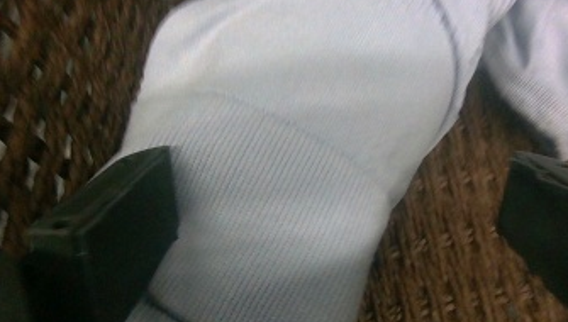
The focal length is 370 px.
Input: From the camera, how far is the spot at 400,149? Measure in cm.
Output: 11.1 cm
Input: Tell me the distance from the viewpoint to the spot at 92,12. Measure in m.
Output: 0.129 m
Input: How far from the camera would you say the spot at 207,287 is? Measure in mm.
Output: 84 mm
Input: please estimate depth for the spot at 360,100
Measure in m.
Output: 0.107 m
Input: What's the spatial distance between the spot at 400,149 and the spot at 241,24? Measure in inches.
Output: 2.5 in
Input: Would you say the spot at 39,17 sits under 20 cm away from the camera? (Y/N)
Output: Y
